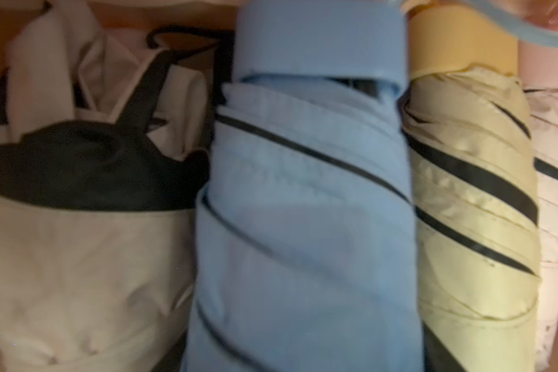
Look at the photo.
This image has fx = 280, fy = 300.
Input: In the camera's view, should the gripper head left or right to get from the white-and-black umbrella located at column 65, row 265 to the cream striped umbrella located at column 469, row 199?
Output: right
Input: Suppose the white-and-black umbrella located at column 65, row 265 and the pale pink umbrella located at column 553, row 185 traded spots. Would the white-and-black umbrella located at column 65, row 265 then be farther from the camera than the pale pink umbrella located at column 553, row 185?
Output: yes
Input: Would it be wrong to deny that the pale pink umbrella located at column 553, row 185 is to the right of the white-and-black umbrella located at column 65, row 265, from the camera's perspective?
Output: yes
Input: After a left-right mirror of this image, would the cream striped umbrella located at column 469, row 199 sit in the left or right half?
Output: left
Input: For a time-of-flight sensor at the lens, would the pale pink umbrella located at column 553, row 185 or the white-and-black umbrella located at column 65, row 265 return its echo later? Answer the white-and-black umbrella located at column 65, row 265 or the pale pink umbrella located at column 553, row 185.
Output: the pale pink umbrella
